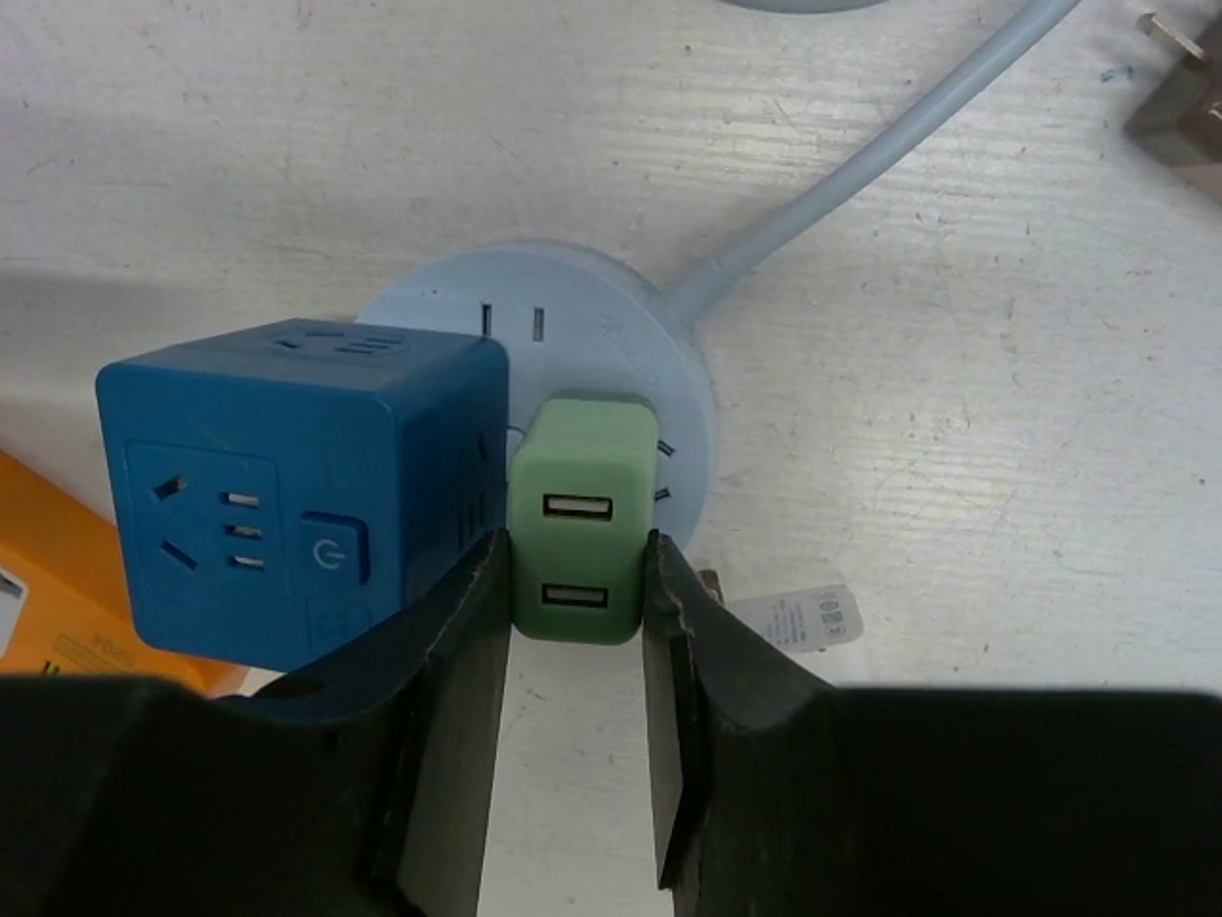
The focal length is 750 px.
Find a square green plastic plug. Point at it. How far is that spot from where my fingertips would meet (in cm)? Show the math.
Where the fingertips would meet: pixel (579, 553), depth ≈ 14.9 cm
Square green plastic plug: pixel (583, 469), depth ≈ 13.2 cm
Forward = object depth - fingertip depth = 13.2 - 14.9 = -1.7 cm
Right of the fingertips ≈ 0.1 cm
Down from the fingertips ≈ -1.7 cm
Straight-line distance = sqrt(forward^2 + right^2 + down^2) = sqrt((-1.7)^2 + 0.1^2 + (-1.7)^2) = 2.4 cm
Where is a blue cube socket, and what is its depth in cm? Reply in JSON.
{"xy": [308, 469], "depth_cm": 12.8}
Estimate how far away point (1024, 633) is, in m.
0.211
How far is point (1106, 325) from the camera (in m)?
0.183
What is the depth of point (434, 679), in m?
0.080
